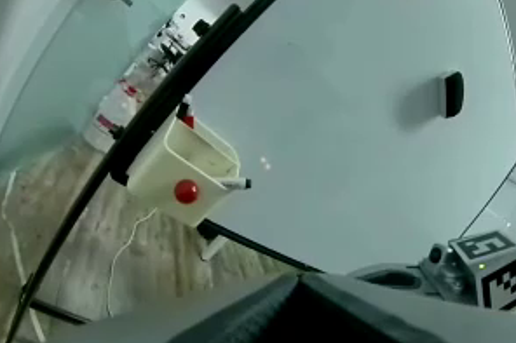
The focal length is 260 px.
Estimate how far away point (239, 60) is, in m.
0.381
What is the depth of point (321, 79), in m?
0.446
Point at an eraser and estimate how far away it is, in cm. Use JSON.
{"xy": [452, 94], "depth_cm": 55.4}
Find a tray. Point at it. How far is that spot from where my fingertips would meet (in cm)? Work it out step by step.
Where the fingertips would meet: pixel (311, 262), depth ~ 11.0 cm
Tray: pixel (194, 171), depth ~ 31.1 cm
Forward = object depth - fingertip depth = 31.1 - 11.0 = 20.1 cm
Right of the fingertips ~ -13.0 cm
Down from the fingertips ~ -1.7 cm
Straight-line distance = sqrt(forward**2 + right**2 + down**2) = sqrt(20.1**2 + (-13.0)**2 + (-1.7)**2) = 24.0 cm
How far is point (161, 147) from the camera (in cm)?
29.2
